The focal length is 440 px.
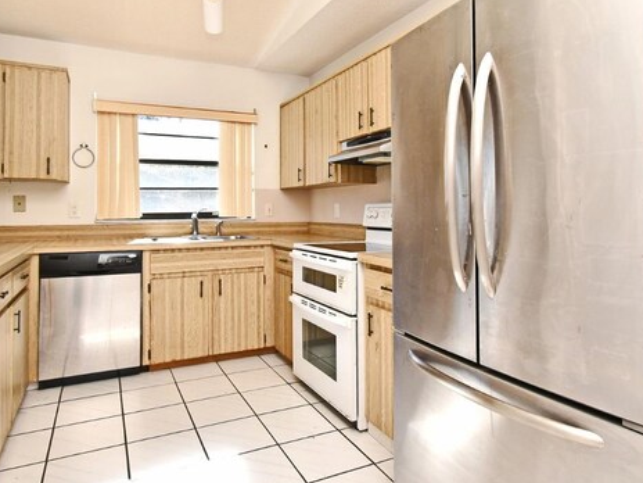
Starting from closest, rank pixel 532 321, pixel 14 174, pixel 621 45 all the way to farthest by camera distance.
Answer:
pixel 621 45, pixel 532 321, pixel 14 174

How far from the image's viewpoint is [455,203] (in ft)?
3.93

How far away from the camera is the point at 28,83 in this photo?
9.83 feet

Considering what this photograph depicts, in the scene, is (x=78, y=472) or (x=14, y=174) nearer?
(x=78, y=472)

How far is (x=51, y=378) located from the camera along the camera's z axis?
9.47 ft

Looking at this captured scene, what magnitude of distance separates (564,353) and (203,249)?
2.65 m

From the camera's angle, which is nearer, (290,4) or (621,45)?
(621,45)

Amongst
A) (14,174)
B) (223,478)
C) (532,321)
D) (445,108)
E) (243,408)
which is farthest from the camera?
(14,174)

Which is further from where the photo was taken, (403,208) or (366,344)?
(366,344)

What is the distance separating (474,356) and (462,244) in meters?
0.31

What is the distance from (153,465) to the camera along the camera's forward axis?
200 cm

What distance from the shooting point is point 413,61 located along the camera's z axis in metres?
1.42

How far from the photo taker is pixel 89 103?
3.48 meters

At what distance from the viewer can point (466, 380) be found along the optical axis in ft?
4.11

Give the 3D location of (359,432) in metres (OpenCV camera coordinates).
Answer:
(0.20, 0.95, 2.24)

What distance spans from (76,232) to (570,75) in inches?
139

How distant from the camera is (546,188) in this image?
3.23ft

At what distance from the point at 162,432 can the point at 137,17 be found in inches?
103

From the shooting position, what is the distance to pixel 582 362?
94 centimetres

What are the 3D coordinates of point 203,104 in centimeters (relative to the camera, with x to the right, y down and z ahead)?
(-101, -118, 384)

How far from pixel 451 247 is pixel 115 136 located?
3.14 m

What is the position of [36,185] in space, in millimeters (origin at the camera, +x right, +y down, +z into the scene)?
(-2090, -419, 3361)

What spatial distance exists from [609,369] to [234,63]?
12.3 feet
